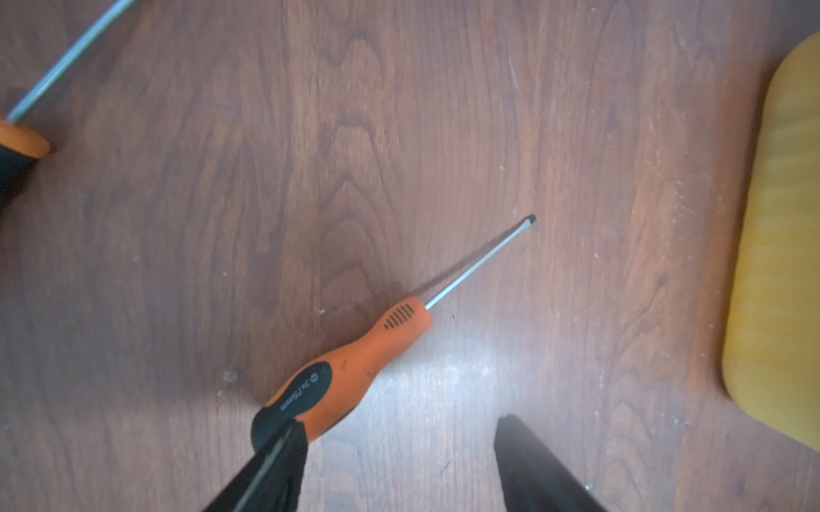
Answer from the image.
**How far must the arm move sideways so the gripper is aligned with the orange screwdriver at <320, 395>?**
3.1 cm to the left

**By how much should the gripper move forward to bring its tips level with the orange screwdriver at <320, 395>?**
1.4 cm

